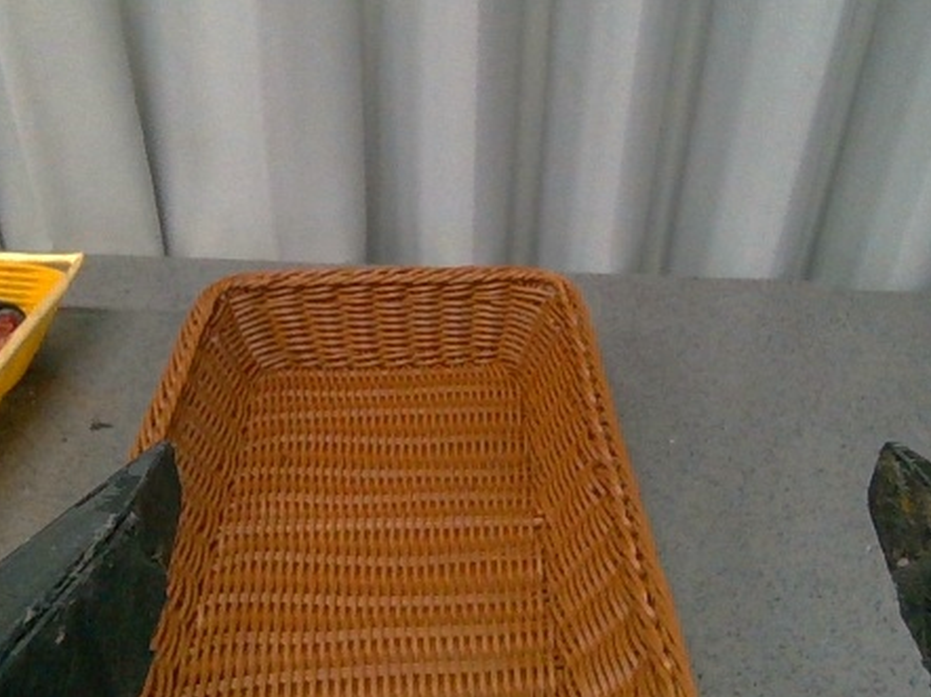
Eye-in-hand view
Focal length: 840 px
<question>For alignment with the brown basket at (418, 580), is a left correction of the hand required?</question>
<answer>Yes.</answer>
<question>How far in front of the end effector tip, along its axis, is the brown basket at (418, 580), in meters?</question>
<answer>0.201 meters along the approach axis.</answer>
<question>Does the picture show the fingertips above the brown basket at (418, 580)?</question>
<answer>Yes.</answer>
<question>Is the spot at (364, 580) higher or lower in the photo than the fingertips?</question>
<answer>The spot at (364, 580) is lower in the photo.</answer>
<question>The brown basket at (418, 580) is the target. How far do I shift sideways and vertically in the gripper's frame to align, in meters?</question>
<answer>Move the gripper 0.019 meters to the left and 0.260 meters down.</answer>
